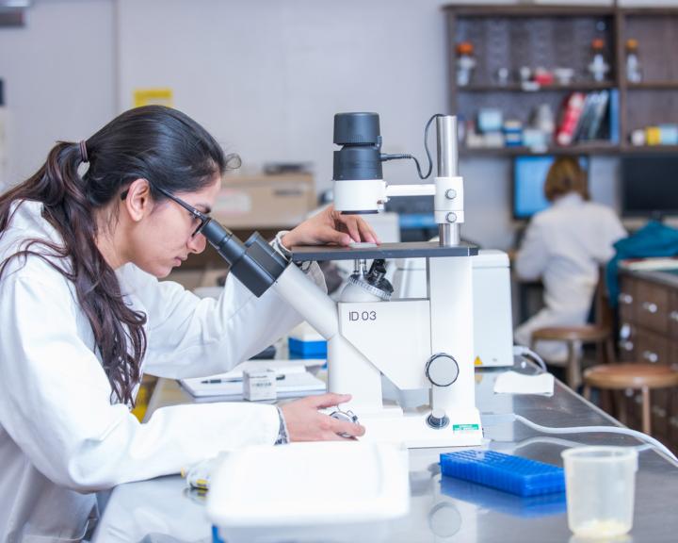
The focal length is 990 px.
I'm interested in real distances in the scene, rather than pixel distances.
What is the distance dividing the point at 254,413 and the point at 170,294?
56 centimetres

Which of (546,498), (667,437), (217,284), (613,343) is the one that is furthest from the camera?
(613,343)

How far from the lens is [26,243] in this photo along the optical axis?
4.42ft

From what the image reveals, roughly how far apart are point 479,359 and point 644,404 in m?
1.74

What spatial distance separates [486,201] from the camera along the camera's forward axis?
5.59 metres

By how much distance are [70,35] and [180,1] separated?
25.2 inches

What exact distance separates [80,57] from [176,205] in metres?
4.25

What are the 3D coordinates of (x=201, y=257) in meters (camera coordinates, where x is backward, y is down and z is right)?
(-4.52, -0.06, -0.63)

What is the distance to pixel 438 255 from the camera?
1394 mm

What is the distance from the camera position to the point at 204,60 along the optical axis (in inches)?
211

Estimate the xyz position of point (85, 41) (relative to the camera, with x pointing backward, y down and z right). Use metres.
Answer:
(-5.39, -1.26, -1.38)

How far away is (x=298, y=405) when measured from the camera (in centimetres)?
134

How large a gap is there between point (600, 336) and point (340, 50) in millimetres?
2100

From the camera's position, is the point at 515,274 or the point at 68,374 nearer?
the point at 68,374

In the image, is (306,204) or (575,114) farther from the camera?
(575,114)

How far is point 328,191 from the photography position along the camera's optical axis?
14.0 feet

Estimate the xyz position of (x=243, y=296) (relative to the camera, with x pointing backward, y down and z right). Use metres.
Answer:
(-1.78, 0.04, -0.17)

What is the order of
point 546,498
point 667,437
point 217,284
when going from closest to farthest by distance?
point 546,498 → point 217,284 → point 667,437

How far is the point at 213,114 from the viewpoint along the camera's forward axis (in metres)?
5.39

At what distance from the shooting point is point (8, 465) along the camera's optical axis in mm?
1417

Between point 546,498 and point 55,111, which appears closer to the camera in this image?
point 546,498

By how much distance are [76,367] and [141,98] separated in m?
4.30

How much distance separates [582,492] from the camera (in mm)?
1055
